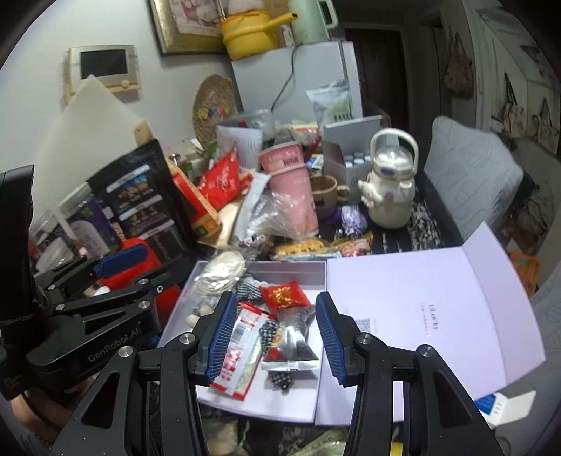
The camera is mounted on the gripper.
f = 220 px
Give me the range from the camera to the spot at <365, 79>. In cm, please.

The camera is 253.4 cm from the spot at <365, 79>.

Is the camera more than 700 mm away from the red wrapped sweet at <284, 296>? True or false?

False

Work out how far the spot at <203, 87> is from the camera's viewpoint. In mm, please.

That's 427 mm.

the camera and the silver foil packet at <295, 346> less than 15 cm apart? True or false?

False

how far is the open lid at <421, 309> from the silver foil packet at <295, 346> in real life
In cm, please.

Close to 15.7 cm.

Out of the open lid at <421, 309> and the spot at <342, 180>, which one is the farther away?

I think the spot at <342, 180>.

